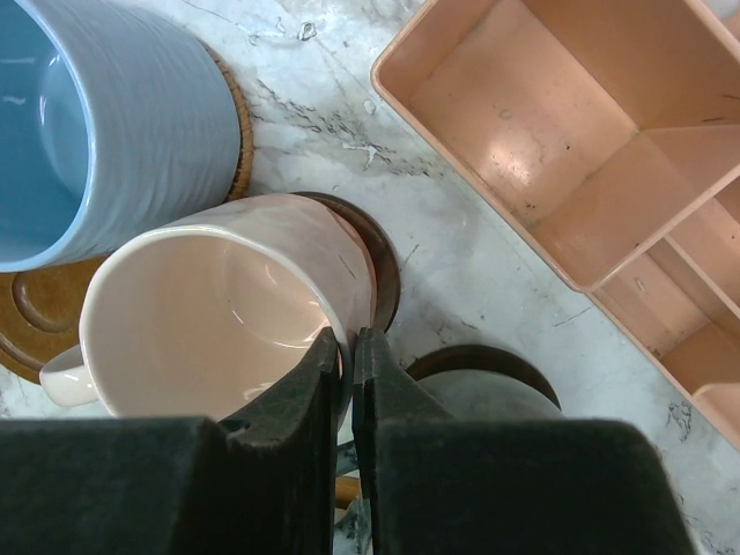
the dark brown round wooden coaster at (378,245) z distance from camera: 213 millimetres
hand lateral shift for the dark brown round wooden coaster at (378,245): right 11 millimetres
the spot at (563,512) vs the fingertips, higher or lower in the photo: lower
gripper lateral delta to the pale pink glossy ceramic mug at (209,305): left 59 millimetres
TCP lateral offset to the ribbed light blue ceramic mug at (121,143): left 69 millimetres
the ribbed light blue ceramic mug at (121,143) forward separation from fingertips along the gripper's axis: 40 millimetres
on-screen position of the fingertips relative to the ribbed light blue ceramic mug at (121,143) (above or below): below
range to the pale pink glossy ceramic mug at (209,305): 185 millimetres
